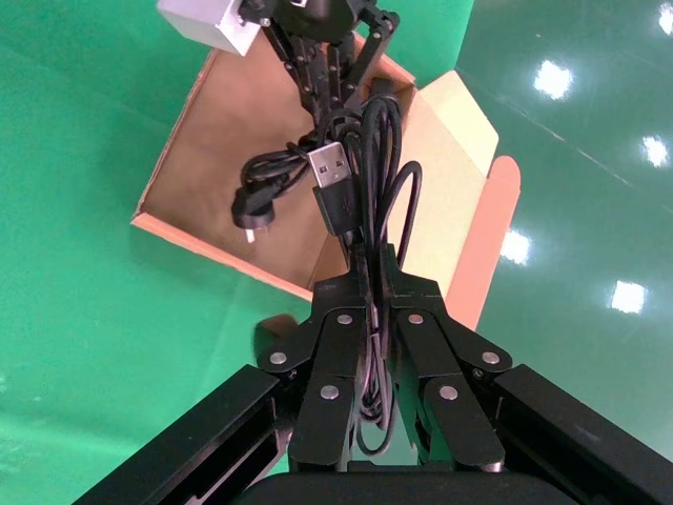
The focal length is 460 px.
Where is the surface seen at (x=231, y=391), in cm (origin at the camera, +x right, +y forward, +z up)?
(-2.1, 9.2, -2.8)

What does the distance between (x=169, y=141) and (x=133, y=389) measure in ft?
0.69

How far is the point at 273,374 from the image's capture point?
0.323ft

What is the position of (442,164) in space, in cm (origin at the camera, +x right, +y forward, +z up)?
(12.0, 51.8, 9.9)

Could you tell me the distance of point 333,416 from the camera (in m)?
0.08

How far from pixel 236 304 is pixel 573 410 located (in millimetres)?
371

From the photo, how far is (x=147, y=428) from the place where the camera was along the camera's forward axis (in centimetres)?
39.1

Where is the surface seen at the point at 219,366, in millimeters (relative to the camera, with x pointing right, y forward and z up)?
(-107, 421, -105)

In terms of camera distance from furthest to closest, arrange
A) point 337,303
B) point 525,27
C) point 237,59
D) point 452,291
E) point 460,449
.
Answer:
1. point 525,27
2. point 452,291
3. point 237,59
4. point 337,303
5. point 460,449

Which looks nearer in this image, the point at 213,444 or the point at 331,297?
the point at 213,444

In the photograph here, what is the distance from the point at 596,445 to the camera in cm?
7.7

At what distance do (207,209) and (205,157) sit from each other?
47 millimetres

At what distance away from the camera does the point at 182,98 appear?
0.41 meters

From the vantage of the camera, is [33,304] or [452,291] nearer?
[33,304]

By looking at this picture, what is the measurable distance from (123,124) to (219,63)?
10.2cm

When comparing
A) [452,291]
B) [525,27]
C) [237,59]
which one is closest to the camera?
[237,59]

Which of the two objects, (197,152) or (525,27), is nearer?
(197,152)

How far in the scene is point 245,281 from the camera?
1.425 feet

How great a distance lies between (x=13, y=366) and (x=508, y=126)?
2.135 ft

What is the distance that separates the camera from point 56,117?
0.36 meters

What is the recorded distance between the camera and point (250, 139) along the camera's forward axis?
1.418ft

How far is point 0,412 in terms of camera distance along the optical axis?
0.34m
